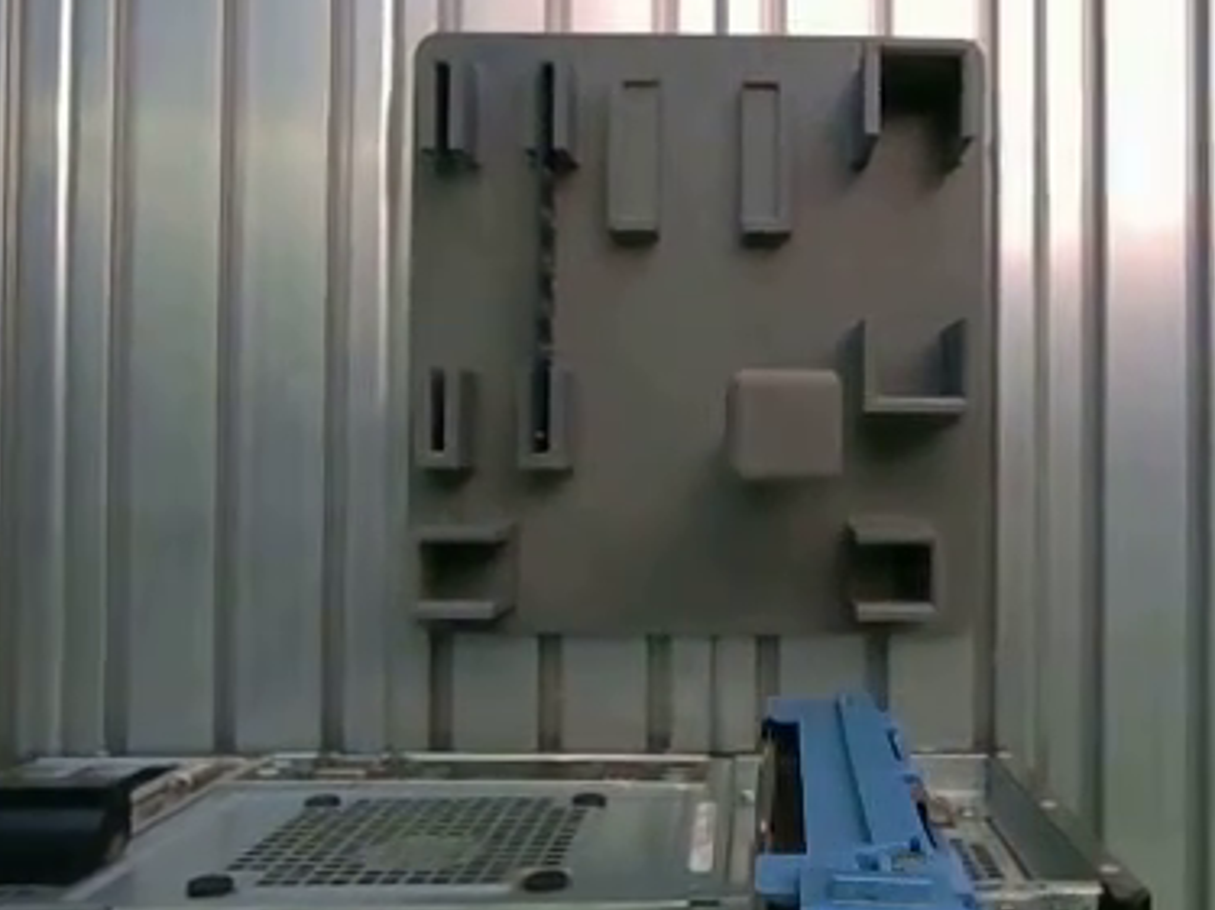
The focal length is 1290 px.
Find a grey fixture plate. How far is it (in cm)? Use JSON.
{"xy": [701, 344], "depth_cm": 46.0}
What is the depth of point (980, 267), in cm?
46.5
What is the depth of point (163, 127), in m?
0.466
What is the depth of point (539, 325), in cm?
45.0
